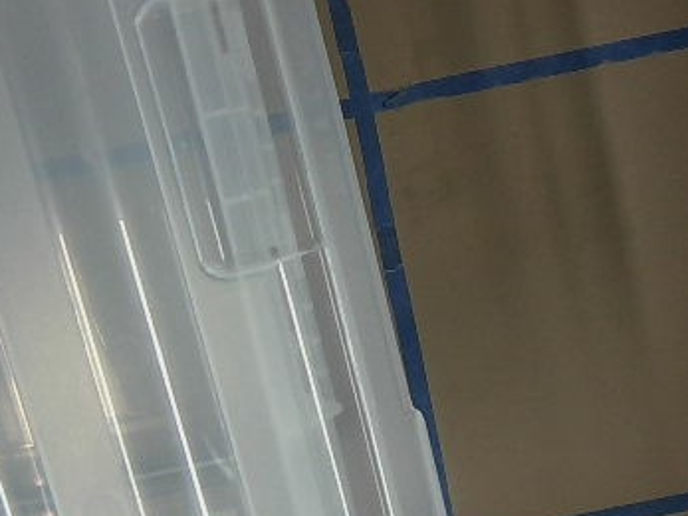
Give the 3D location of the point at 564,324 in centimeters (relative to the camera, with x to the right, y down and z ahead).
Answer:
(11.4, 3.5, 47.3)

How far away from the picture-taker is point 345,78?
0.456 m

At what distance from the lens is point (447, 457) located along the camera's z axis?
0.489 m

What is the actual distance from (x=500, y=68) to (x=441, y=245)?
3.66 inches

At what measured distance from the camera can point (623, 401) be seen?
0.479 m

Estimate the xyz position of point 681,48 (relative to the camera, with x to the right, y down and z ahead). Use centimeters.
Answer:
(16.7, -10.4, 44.7)

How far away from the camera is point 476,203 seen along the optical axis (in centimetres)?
46.4

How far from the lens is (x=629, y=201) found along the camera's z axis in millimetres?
461

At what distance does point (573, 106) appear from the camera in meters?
0.454

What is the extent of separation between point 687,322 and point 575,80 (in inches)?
5.45

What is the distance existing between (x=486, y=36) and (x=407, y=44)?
0.039m

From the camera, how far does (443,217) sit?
1.529 ft

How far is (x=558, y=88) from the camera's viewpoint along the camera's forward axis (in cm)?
45.3

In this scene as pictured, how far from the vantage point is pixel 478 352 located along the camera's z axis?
0.477 metres

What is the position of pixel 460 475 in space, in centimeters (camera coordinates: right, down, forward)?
(6.2, 11.6, 49.0)
